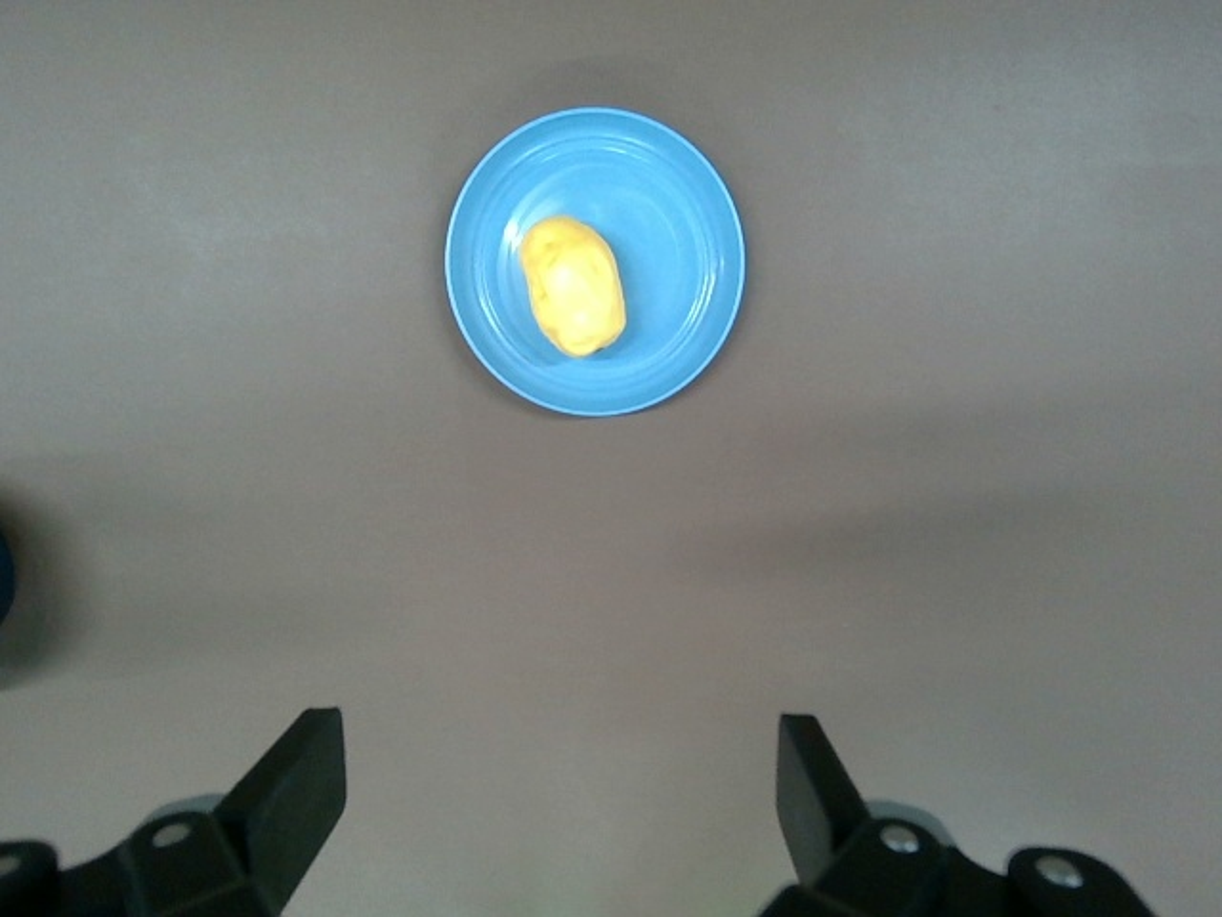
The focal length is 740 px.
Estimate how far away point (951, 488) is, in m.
0.550
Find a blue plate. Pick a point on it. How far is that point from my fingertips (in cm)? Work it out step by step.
Where the fingertips would meet: pixel (567, 730), depth ≈ 16.4 cm
Blue plate: pixel (604, 167), depth ≈ 49.3 cm
Ahead = object depth − fingertip depth = 49.3 − 16.4 = 32.9 cm
Right of the fingertips ≈ 0.3 cm
Down from the fingertips ≈ -25.7 cm
Distance = √(ahead² + right² + down²) = √(32.9² + 0.3² + (-25.7)²) = 41.7 cm
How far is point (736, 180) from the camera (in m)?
0.503
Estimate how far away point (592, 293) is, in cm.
46.7
